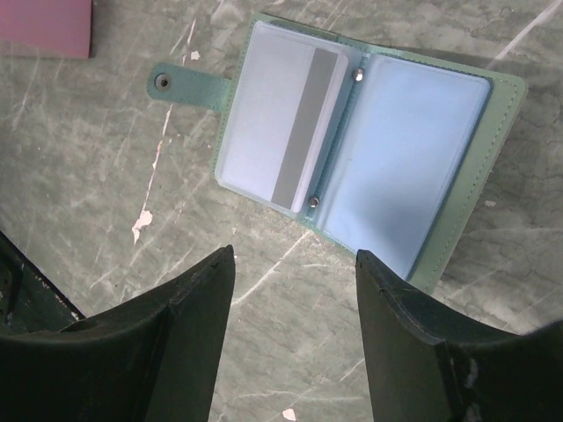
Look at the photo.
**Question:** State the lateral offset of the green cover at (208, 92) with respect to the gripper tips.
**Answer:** Left: 5.7 centimetres.

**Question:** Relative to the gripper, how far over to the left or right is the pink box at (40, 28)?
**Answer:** Left: 18.4 centimetres.

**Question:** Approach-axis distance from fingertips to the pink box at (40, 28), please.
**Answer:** About 18.7 centimetres.

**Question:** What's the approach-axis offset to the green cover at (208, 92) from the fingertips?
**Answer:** About 12.9 centimetres.

